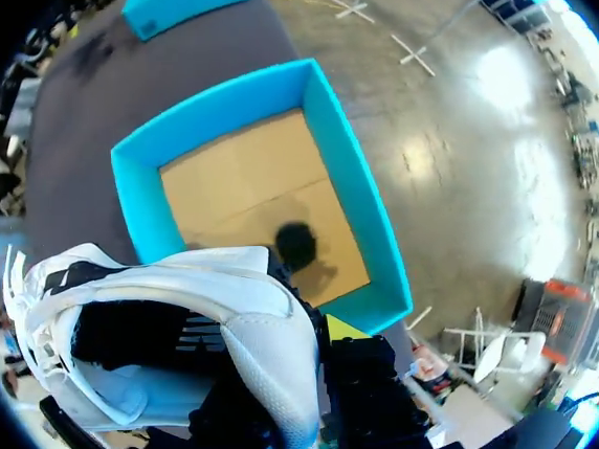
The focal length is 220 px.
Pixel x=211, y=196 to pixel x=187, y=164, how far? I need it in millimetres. About 76 millimeters.
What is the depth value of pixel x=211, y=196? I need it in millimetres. About 358 millimeters.
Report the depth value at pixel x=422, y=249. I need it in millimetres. About 1296 millimeters.
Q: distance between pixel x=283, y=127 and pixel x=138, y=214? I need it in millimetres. About 273 millimeters.
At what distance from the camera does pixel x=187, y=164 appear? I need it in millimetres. About 350 millimeters.
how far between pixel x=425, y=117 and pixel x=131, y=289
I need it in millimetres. About 1717 millimeters.
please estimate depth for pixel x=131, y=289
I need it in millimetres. About 74 millimeters.
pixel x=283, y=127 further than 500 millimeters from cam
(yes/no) No.
